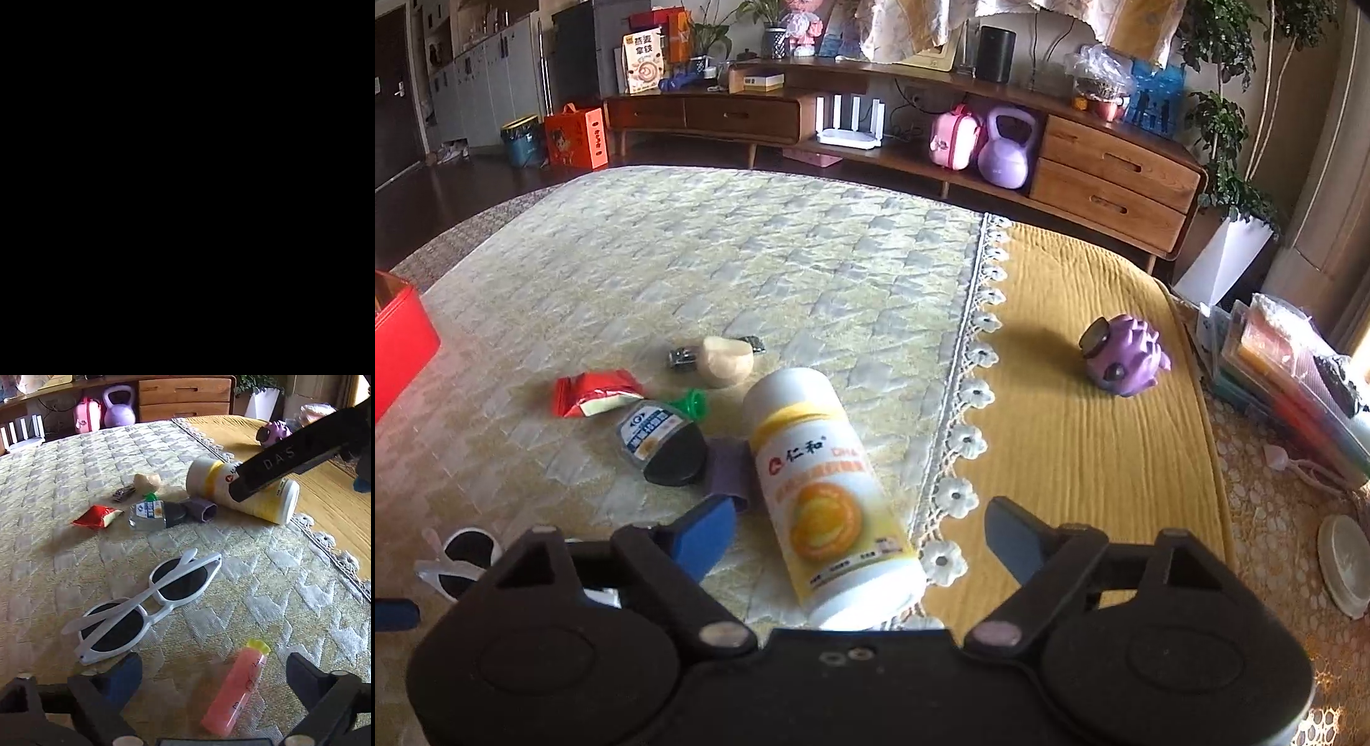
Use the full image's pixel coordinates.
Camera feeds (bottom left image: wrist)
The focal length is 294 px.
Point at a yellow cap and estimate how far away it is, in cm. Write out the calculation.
Position in the image: (258, 646)
Opposite edges: (247, 641), (270, 651)
Size in pixels = sqrt((270 - 247)^2 + (651 - 641)^2) = 25 px
Real size ≈ 1.5 cm
Distance from the camera = focal length * real size / size in pixels = 294 * 1.5 / 25 = 17.6 cm
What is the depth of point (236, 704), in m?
0.145
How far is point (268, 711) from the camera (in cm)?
15.5
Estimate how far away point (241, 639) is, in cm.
18.9
